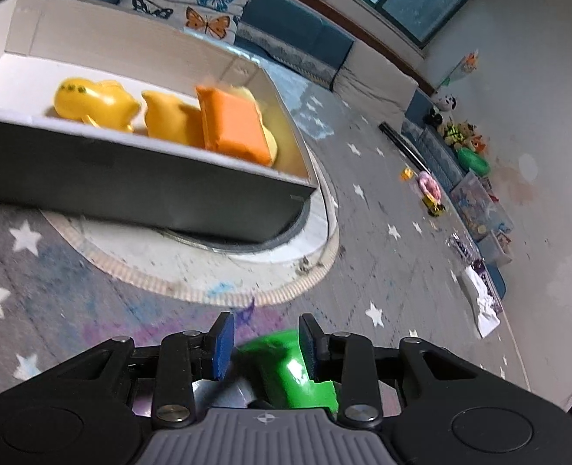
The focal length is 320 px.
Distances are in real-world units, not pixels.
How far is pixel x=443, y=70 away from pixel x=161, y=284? 120.4 inches
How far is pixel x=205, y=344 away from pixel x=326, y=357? 1.6 inches
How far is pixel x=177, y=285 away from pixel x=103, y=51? 9.6 inches
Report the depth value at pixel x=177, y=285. 7.4 inches
